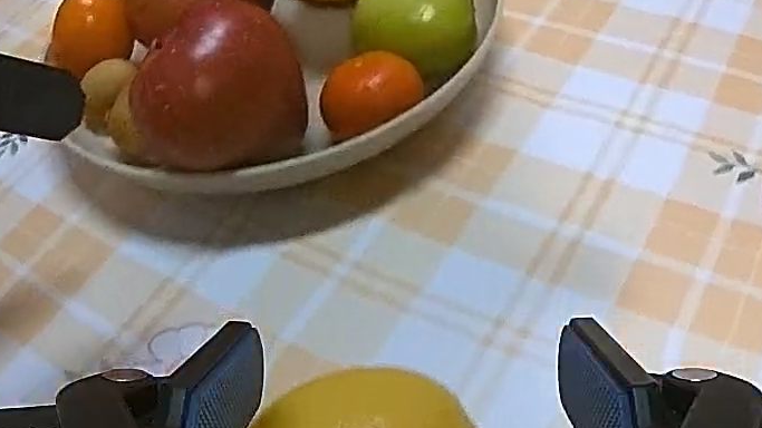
Cropping away the half of the image with the red apple, which half would be kept, left or right?
Options: right | left
right
Suppose the red apple gets bumped leftward in the photo. Does that move it toward the centre?
Options: yes | no
no
To tow the beige plate @ [227, 183] toward the nearer side edge of the picture, do you pull it left?
Options: yes | no
yes
